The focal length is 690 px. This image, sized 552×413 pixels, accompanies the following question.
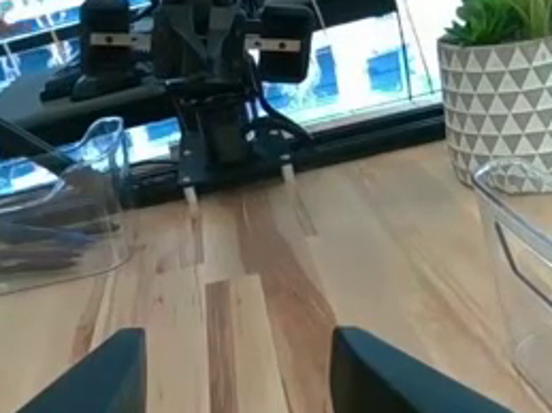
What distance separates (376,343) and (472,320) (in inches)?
14.53

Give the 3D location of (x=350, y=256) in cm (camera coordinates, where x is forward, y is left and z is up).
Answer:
(56.1, -5.7, -4.0)

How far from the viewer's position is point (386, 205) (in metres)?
0.645

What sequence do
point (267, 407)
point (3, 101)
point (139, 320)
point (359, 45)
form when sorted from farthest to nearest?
point (3, 101)
point (359, 45)
point (139, 320)
point (267, 407)

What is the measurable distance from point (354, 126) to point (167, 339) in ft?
1.391

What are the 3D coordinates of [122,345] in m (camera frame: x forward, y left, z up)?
(0.095, 0.022, -0.020)

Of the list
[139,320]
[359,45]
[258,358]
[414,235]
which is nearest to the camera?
[258,358]

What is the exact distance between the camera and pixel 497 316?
0.449 meters

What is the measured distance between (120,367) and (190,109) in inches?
26.35

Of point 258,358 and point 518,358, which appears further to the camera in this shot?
point 258,358

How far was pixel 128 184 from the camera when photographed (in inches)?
30.39

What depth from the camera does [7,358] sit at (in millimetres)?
496

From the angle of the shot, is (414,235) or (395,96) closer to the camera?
(414,235)

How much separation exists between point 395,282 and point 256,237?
160 mm

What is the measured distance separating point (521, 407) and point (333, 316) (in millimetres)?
145

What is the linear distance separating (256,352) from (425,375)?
37.4 centimetres

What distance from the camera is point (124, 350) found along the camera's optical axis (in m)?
0.092

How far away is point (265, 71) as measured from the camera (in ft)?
1.978

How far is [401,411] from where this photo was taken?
81 mm

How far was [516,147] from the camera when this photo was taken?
597mm

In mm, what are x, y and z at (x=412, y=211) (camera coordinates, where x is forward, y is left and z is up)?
(620, -115, -5)

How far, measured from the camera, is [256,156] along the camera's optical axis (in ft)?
2.522

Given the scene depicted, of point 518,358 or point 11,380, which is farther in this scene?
point 11,380
